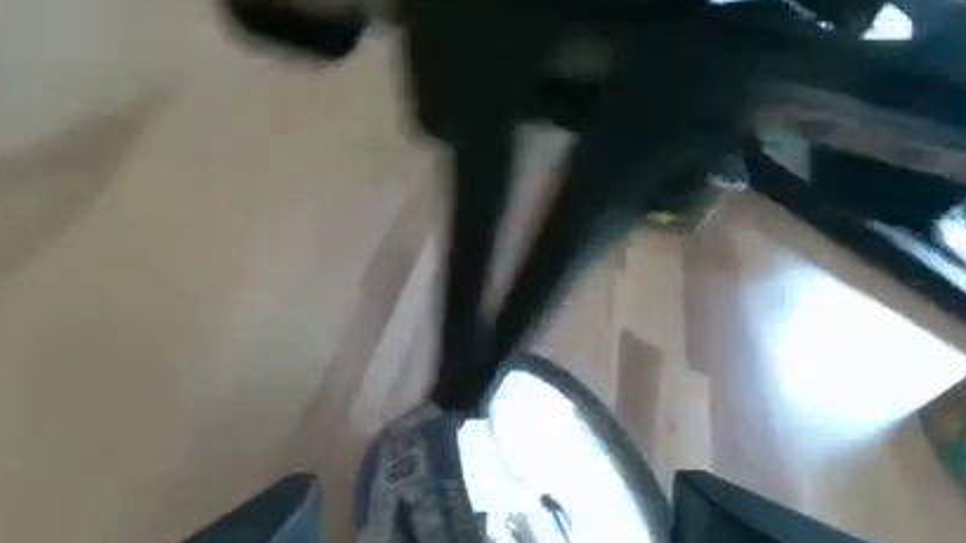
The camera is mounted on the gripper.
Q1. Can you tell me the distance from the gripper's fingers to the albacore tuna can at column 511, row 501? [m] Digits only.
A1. 0.040

